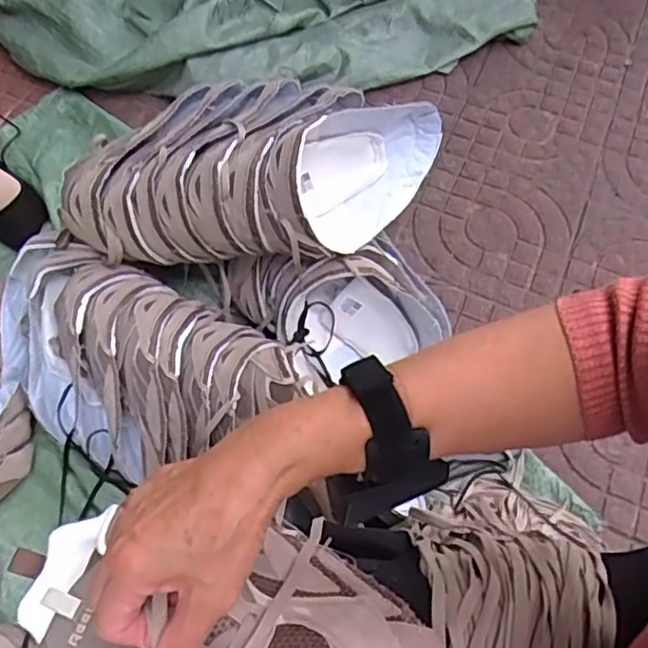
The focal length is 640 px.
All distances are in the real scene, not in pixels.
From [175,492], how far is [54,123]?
2.801 ft

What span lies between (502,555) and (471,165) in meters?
0.732

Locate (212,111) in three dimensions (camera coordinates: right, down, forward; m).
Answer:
(-0.128, -0.245, 0.722)

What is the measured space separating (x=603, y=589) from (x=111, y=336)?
1.761 feet

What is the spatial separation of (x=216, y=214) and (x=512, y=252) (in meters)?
0.482

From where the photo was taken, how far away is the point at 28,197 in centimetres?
92.5

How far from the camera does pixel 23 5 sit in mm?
1007

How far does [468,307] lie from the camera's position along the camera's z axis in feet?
3.017

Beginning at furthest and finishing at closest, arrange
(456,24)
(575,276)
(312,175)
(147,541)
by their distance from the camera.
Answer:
(456,24) > (575,276) > (312,175) > (147,541)

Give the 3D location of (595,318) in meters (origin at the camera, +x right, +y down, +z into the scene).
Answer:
(0.142, -0.003, 0.332)

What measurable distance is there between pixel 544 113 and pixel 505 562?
86.3 centimetres

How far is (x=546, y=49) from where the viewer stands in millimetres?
1116

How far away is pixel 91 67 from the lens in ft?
3.328

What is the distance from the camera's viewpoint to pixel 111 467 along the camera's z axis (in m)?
0.761

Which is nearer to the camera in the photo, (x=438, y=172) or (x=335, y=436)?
(x=335, y=436)

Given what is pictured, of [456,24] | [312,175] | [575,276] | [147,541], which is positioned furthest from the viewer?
[456,24]

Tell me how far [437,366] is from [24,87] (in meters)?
0.962

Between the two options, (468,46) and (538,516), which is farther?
(468,46)

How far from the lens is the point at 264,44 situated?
39.25 inches

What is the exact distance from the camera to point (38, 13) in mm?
1011

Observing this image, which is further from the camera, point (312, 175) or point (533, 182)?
point (533, 182)

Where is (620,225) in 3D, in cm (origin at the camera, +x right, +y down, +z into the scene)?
(46.1, -15.4, 97.6)

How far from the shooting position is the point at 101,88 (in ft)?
3.312
